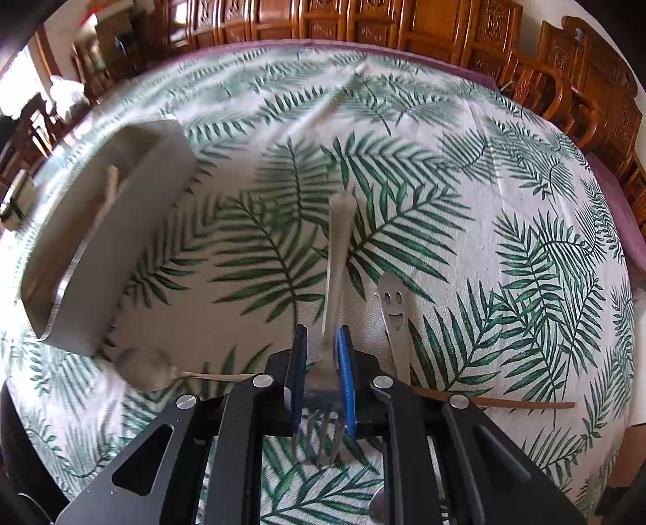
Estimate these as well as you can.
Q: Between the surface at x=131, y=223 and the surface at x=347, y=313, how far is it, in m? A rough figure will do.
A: 0.16 m
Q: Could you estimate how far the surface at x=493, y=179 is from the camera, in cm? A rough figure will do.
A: Looks like 19 cm.
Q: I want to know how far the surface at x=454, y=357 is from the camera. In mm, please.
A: The camera is 125 mm from the surface at x=454, y=357.
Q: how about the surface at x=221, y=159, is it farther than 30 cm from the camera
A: Nope
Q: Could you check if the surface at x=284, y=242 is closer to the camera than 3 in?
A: Nope
